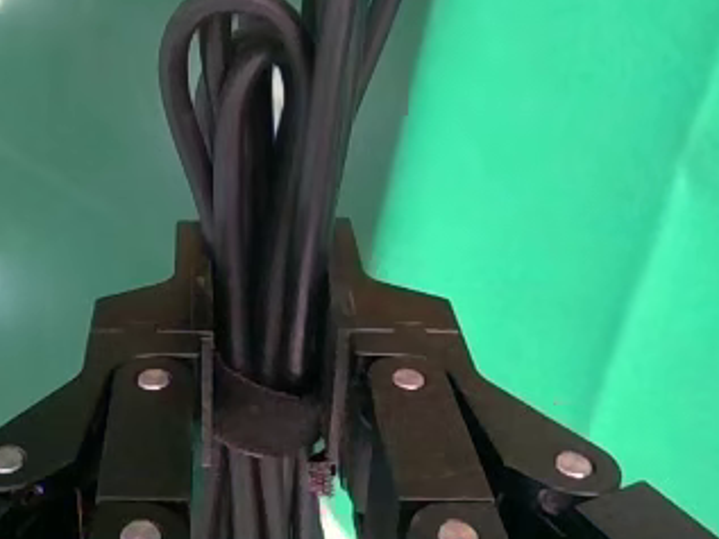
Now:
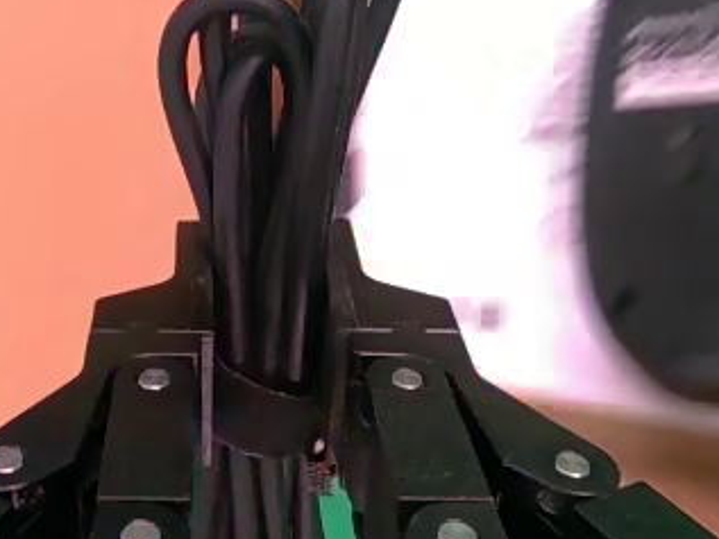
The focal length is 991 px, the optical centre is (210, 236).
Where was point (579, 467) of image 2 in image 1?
on the gripper
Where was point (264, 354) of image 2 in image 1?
moved
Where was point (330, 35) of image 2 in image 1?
moved
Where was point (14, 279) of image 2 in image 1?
out of view
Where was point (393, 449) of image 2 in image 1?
on the gripper
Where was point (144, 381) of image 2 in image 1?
on the gripper
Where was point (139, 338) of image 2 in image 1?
on the gripper
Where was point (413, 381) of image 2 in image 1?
on the gripper
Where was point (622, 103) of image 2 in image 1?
out of view
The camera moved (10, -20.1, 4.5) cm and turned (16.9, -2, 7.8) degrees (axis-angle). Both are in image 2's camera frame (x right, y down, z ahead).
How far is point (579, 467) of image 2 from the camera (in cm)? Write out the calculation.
Match in image 1: it moves with the camera, so can't triangulate
Depth by eye ≈ 10.8 cm
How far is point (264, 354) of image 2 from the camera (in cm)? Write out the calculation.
Match in image 1: it moved, so can't triangulate
Depth by eye ≈ 14.6 cm
